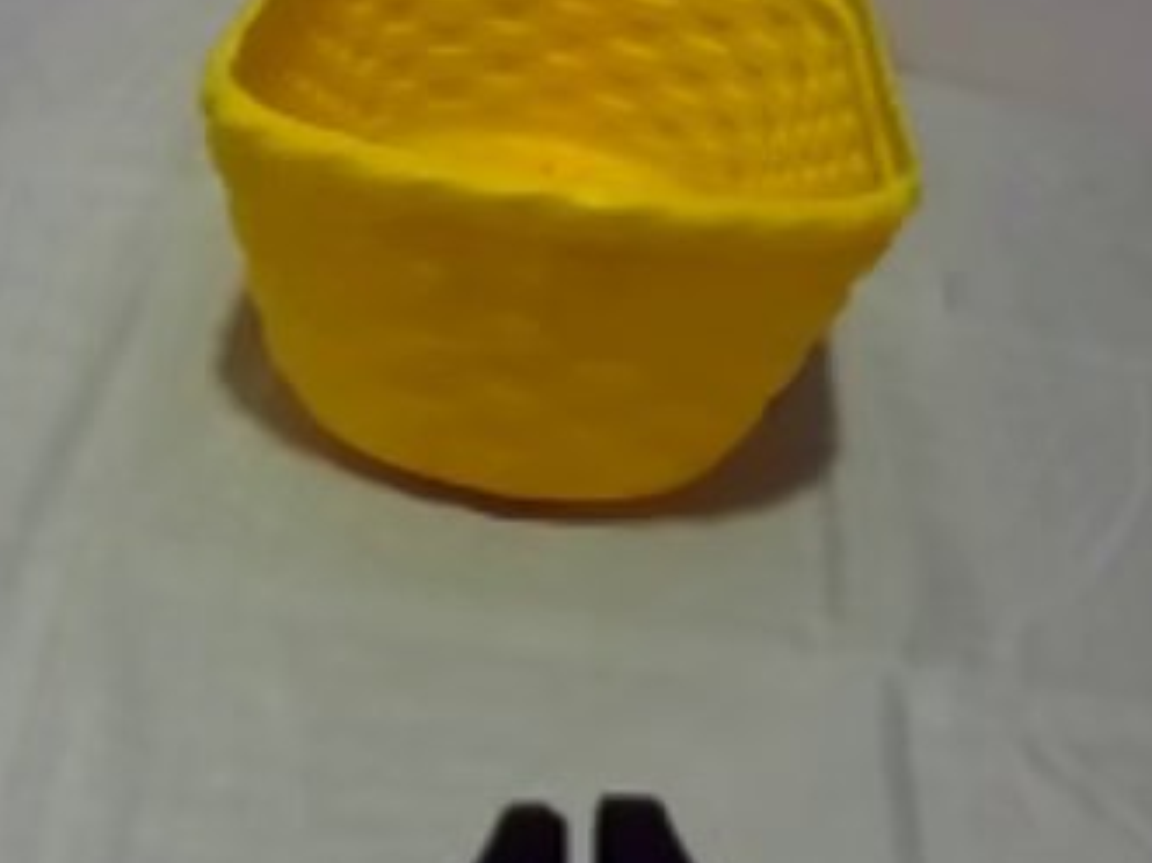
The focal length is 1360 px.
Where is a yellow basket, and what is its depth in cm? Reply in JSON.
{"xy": [558, 130], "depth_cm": 48.3}
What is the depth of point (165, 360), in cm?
37.9
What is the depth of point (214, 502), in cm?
34.7
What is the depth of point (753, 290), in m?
0.31
